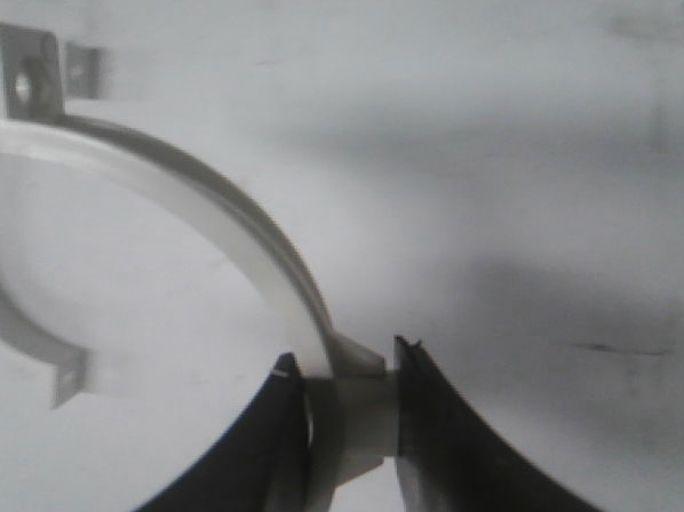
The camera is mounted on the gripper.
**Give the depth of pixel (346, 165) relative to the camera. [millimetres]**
224 millimetres

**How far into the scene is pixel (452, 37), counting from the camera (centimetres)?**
21.2 centimetres

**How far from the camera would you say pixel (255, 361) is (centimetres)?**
24.2 centimetres

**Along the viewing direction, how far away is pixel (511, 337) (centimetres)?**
22.6 centimetres

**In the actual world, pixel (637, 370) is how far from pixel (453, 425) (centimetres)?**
17.2 centimetres

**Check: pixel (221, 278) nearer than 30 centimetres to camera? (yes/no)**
Yes

